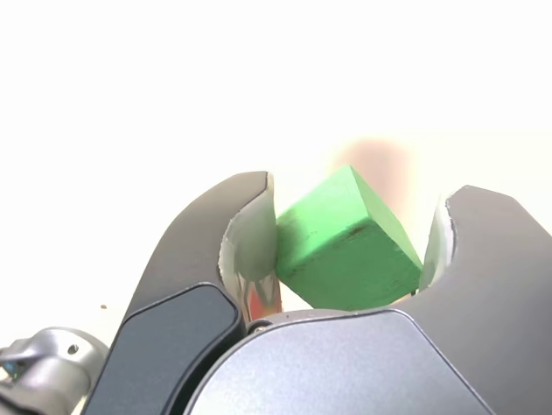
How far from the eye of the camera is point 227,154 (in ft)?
0.906

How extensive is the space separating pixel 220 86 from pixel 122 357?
8.85 inches

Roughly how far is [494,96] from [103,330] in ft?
1.407

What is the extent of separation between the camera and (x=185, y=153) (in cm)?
27.8

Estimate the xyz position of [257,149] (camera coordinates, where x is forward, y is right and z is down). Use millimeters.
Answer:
(272, -15, -46)

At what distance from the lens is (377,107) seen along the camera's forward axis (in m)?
0.251

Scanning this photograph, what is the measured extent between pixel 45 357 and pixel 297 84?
0.380 metres

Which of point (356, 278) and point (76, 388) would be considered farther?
point (76, 388)

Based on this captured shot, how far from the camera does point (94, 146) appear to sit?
0.924 feet

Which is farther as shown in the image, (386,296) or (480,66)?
(480,66)

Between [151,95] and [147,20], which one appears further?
[151,95]

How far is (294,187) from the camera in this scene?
28.4cm

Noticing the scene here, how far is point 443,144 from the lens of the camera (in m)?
0.259

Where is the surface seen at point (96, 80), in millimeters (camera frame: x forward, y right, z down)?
(258, -137, -97)

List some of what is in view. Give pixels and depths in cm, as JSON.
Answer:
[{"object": "green cube", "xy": [351, 245], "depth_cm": 10.7}]

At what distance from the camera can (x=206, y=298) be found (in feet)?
0.232

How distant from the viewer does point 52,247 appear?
33.0 centimetres

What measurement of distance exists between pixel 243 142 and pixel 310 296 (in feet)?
0.582
